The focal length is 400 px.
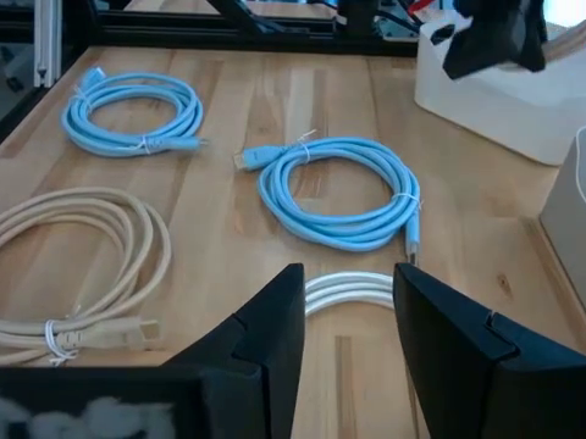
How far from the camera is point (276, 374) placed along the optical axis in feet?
0.222

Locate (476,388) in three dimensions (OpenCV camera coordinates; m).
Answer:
(0.032, 0.029, 0.067)

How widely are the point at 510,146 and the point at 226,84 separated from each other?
0.327 m

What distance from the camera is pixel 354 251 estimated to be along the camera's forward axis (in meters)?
0.301

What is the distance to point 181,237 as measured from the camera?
0.320 meters

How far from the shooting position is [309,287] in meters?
0.273

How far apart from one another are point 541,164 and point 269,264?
293 millimetres

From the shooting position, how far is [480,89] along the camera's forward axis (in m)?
0.383

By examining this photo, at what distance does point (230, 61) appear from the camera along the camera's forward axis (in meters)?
0.516

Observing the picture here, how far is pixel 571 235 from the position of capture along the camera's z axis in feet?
0.921

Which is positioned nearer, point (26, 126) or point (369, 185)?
point (369, 185)

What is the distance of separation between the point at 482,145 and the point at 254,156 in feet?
0.775

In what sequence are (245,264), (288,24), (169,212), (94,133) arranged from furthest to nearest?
(288,24) → (94,133) → (169,212) → (245,264)

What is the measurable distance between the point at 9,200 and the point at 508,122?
18.23 inches

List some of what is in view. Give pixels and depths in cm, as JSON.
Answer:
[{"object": "white coil", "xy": [347, 290], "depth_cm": 27.5}]

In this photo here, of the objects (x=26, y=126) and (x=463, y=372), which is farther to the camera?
(x=26, y=126)

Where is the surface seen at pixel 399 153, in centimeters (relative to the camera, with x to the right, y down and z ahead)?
(10.7, -6.7, 39.3)

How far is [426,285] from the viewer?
0.299ft
